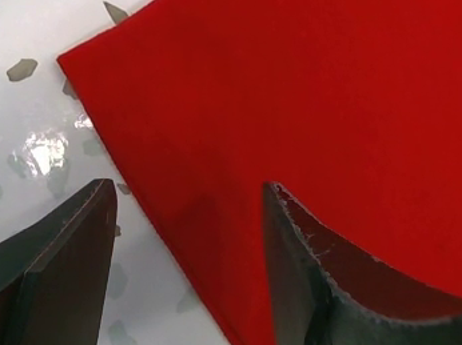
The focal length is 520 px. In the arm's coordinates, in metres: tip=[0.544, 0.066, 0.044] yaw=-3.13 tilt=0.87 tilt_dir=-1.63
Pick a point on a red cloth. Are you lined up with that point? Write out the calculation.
Red cloth: at (413, 60)
Going straight down, the gripper lands at: (183, 179)
Offset right in the image ~ 0.081 m
Offset up in the image ~ 0.041 m
Image right, in the arm's axes = (cos(yaw), sin(yaw)) = (cos(-3.13), sin(-3.13)) = (-1.000, -0.012)
Image up, in the arm's axes = (-sin(yaw), cos(yaw)) = (0.012, -1.000)
Move = offset right * image right + offset up * image up = 0.081 * (-1.000, -0.012) + 0.041 * (0.012, -1.000) = (-0.081, -0.042) m
New position = tip + move = (0.544, 0.066) + (-0.081, -0.042) = (0.463, 0.024) m
Length of the move = sqrt((-0.081)**2 + (-0.042)**2) = 0.091 m
Lined up (within 0.02 m)? 0.091 >= 0.02, so no
